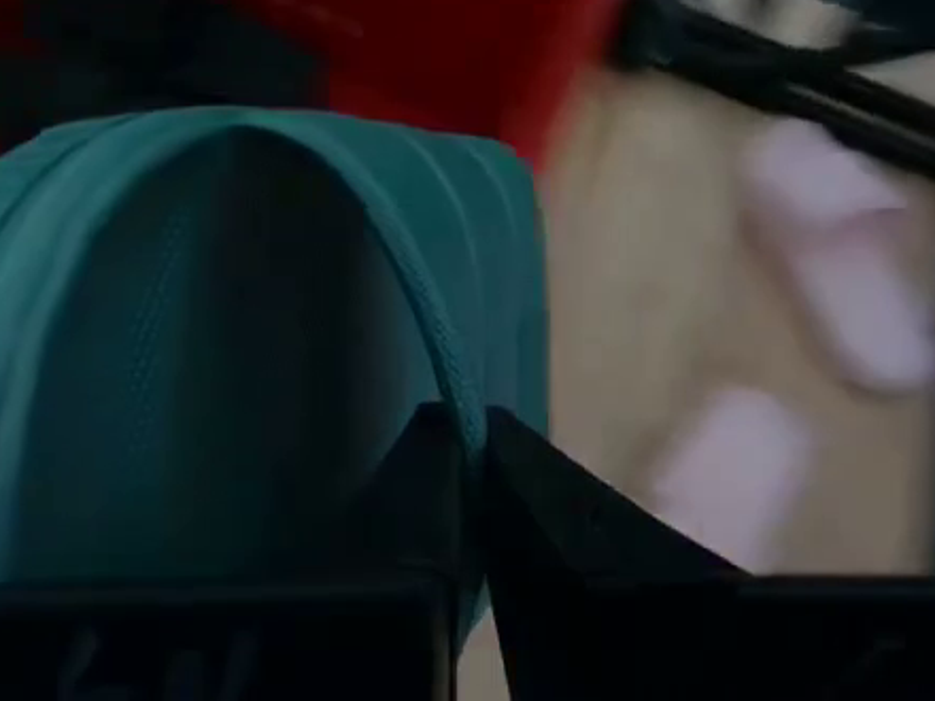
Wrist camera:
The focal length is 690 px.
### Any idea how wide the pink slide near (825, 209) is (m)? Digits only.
0.102

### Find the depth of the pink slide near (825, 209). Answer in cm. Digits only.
54.8

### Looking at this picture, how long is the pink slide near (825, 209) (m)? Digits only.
0.248

